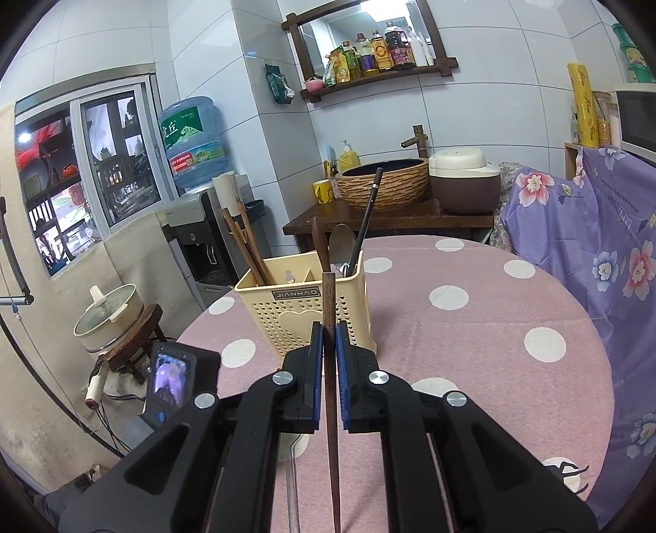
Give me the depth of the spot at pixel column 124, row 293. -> Roughly 656 millimeters.
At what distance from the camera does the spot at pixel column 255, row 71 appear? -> Roughly 799 millimeters.
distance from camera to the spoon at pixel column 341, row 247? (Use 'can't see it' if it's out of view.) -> Roughly 284 millimeters.
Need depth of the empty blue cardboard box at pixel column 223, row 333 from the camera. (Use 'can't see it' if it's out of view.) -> can't see it
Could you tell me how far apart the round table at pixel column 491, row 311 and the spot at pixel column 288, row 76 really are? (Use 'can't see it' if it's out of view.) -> Roughly 1284 millimeters.
